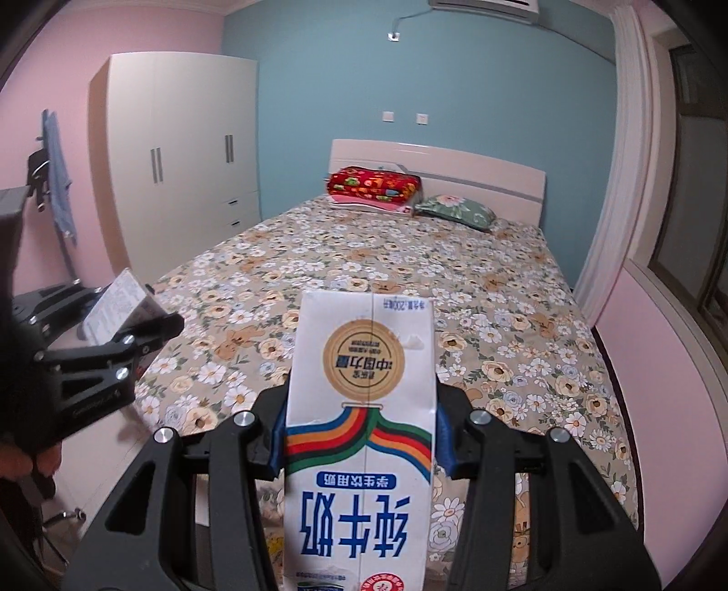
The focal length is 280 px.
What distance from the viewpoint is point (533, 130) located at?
1512 mm

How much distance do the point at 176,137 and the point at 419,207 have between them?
1.94 meters

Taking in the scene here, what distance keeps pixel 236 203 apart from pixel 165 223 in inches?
32.95

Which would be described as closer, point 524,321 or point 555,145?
point 524,321

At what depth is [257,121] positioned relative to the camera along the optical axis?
2274 millimetres

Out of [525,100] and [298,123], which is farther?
[298,123]

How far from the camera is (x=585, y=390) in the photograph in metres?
0.57

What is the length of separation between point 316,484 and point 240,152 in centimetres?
286.7

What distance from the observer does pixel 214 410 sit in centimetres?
53.2

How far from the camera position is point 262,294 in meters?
0.94

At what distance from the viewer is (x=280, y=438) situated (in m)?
0.07

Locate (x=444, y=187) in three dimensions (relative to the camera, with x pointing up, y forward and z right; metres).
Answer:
(0.855, 1.965, 0.643)

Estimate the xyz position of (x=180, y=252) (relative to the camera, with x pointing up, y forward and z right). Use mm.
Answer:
(385, 1962, -1501)

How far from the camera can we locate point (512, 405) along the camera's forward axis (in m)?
0.57

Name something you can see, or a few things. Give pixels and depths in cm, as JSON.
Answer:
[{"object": "tall white milk carton", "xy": [361, 409], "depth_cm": 8.0}]

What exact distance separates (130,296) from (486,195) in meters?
2.19

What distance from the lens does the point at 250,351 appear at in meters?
0.70

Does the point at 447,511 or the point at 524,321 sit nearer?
the point at 447,511
